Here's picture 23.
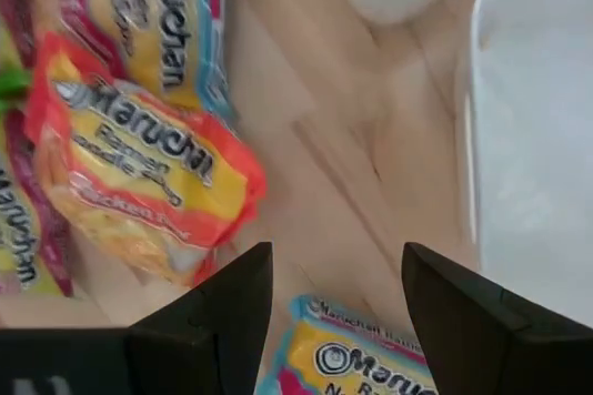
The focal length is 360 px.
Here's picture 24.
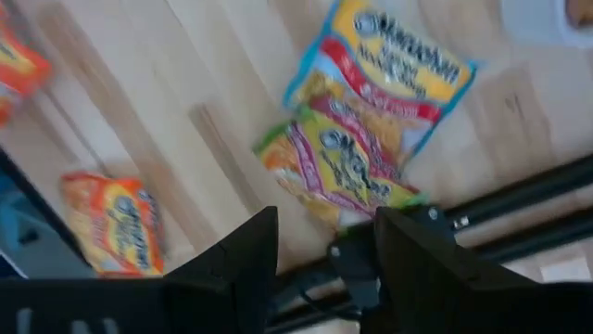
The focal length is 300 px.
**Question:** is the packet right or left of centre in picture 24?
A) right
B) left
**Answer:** B)

